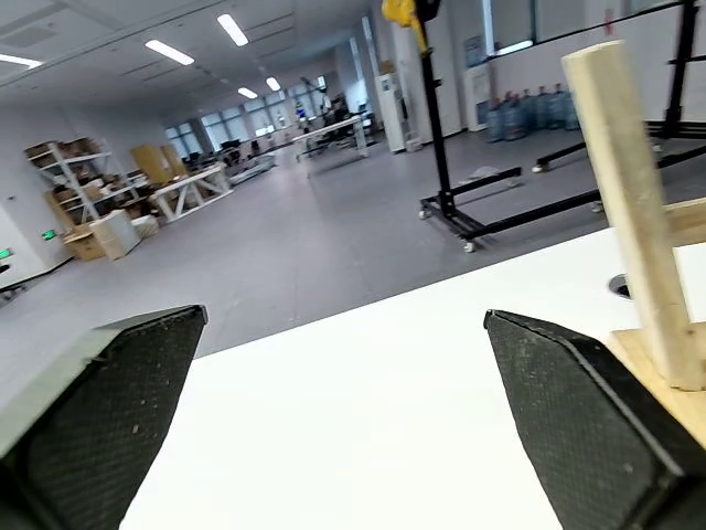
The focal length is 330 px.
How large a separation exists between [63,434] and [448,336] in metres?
0.344

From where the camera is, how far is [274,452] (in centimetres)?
30.1

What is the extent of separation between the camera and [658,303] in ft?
0.664

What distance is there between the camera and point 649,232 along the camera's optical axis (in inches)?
7.46

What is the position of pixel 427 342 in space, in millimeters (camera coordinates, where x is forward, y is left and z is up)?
(363, -81, -58)

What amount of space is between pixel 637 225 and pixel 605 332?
0.152 metres

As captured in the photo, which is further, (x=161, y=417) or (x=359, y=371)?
(x=359, y=371)

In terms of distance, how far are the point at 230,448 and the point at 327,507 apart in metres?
0.121

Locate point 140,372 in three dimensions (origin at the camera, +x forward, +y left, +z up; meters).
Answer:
(0.071, 0.044, -0.017)

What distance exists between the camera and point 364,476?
0.257m

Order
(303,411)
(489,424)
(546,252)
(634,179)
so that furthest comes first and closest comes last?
(546,252) → (303,411) → (489,424) → (634,179)

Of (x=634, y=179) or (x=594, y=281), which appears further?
(x=594, y=281)

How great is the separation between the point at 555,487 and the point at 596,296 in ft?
1.167

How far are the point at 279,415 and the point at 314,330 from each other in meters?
0.135

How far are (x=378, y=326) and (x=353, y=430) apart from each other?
0.474ft

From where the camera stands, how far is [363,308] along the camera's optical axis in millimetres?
454

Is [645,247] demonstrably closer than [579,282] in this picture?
Yes

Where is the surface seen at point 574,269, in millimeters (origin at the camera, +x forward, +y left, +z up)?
(396, -261, 23)

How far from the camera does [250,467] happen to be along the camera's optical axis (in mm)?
293

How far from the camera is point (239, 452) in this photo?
0.311 m

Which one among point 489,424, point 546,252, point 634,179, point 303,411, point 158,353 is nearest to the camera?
point 158,353

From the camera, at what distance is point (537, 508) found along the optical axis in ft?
0.666

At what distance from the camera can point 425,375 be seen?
32.5cm
